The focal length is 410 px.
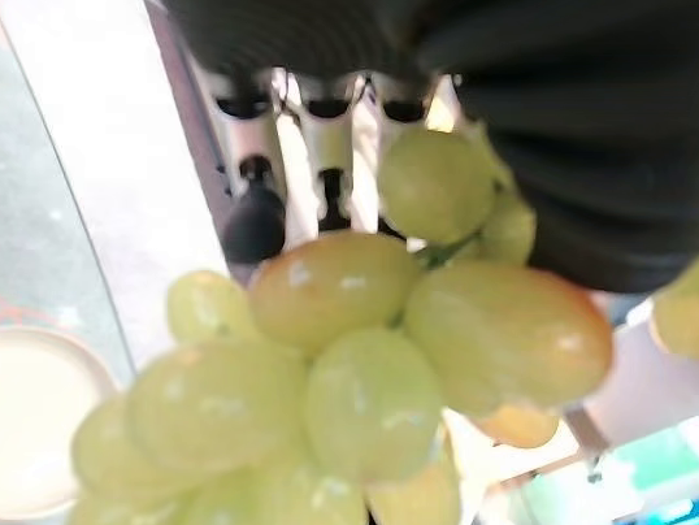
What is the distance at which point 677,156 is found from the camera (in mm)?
53

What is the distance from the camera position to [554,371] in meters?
0.069

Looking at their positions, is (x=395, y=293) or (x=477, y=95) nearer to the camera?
(x=477, y=95)

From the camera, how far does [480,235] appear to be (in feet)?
0.327

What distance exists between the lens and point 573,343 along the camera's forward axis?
0.226 ft

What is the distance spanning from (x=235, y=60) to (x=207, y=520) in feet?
0.325

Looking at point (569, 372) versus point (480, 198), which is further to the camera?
point (480, 198)

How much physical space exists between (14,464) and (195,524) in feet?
1.400

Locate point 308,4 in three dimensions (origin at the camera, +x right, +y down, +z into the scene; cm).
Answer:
(-0.7, -4.2, 7.0)

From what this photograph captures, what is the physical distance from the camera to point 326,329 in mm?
85

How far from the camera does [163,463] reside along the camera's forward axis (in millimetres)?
77

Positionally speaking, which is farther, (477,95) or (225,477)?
(225,477)

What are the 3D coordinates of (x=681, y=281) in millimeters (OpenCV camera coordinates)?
(90, 5, 106)

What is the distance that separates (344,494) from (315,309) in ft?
0.122

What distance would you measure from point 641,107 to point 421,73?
0.147 ft

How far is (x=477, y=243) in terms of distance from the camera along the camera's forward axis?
100 millimetres

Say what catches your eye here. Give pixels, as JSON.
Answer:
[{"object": "grapes", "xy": [355, 387]}]

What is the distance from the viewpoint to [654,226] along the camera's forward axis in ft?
0.198
